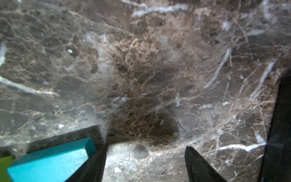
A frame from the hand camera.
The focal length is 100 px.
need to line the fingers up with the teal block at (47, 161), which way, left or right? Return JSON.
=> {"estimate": "left"}
